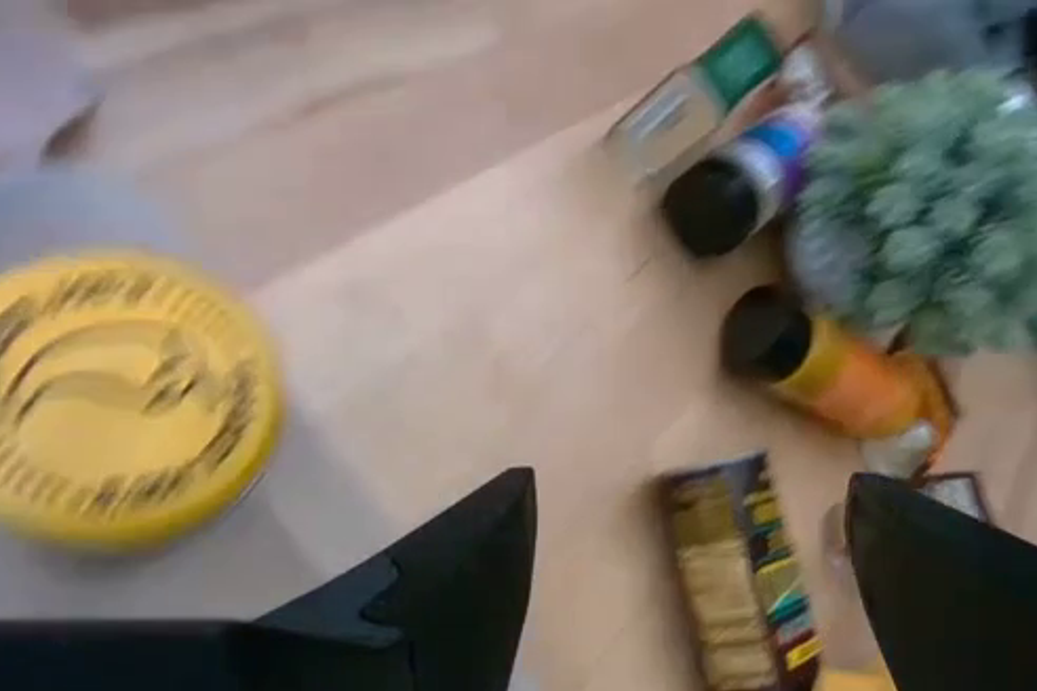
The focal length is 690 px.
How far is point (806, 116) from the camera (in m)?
0.373
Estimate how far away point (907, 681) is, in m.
0.087
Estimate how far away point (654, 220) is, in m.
0.350
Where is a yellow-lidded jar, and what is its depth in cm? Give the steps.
Pixel: (108, 392)
Opposite edges: (107, 249), (107, 548)
Size in the image = 548 - 249 = 299 px
Actual size ≈ 5.0 cm
Depth = focal length · actual size / size in the image = 690 · 5.0 / 299 = 11.5 cm
